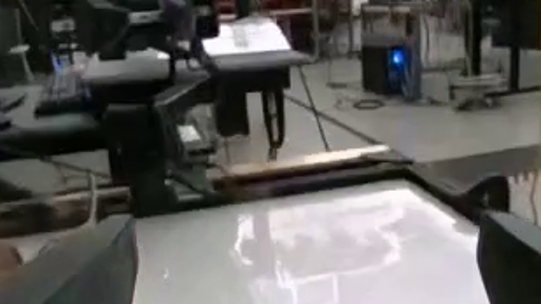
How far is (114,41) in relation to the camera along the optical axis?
1.790 ft

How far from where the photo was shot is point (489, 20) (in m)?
5.185

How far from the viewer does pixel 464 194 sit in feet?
2.316

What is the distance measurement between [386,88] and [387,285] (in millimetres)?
4999

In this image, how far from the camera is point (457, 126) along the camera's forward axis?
4.361 metres

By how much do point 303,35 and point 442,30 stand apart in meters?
1.323

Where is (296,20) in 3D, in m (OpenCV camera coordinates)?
(0.256, -1.302, 5.567)

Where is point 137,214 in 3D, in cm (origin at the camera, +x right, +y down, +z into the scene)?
(-17.7, 8.3, 74.9)

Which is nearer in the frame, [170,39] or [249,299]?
[249,299]

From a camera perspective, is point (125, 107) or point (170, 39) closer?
point (170, 39)

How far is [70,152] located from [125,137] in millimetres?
374

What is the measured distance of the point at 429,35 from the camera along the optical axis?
547.9 centimetres

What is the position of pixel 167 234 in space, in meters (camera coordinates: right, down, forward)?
(-0.128, 0.103, 0.697)

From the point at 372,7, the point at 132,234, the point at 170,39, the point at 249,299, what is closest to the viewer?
the point at 132,234

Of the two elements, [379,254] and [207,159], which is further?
[207,159]

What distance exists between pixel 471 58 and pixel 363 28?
40.39 inches

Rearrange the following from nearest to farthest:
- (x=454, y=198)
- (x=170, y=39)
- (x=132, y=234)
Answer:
(x=132, y=234), (x=170, y=39), (x=454, y=198)

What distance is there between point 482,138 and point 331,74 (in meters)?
1.955

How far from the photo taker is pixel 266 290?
1.801 feet

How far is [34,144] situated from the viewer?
3.344 ft

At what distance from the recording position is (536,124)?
4265 mm

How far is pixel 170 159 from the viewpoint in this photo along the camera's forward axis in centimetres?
75.2

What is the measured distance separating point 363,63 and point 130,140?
191.10 inches
